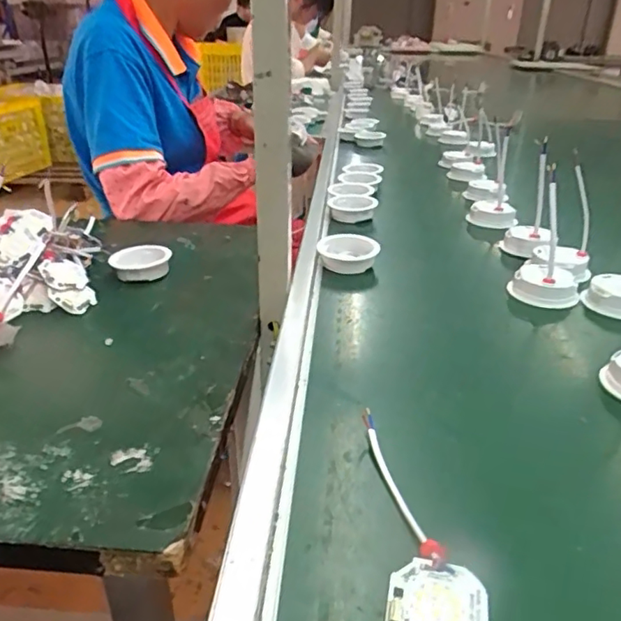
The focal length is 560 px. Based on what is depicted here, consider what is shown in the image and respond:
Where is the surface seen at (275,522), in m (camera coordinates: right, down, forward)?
(-0.021, 0.125, 0.329)

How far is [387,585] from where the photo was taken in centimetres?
28.6

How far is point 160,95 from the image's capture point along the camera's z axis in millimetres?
952

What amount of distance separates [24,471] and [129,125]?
63.0 centimetres

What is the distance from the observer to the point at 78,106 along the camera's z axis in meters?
0.923

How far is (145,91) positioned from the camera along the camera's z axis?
922mm

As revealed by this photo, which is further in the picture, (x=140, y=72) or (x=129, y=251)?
(x=140, y=72)

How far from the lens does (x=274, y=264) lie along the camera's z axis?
1.843ft

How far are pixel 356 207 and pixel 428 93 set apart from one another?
1423 mm

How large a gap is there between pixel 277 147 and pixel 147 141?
1.501ft

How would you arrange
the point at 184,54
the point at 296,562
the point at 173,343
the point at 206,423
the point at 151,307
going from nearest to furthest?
the point at 296,562, the point at 206,423, the point at 173,343, the point at 151,307, the point at 184,54

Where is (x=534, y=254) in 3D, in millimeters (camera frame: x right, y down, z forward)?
(265, -67, 663)

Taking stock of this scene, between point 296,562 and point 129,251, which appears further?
point 129,251

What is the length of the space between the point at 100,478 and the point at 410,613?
0.230 metres

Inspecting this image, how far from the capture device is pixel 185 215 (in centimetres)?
92.4

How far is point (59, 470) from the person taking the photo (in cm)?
39.4

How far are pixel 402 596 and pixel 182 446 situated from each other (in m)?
0.202

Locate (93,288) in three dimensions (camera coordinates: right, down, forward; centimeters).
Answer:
(-24.7, -2.5, 63.6)

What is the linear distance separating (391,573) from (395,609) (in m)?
0.018

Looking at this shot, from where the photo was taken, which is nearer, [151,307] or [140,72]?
[151,307]

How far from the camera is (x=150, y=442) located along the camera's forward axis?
42.1 cm

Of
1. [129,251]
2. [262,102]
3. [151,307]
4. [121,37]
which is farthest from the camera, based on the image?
[121,37]

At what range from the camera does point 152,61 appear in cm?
94.1
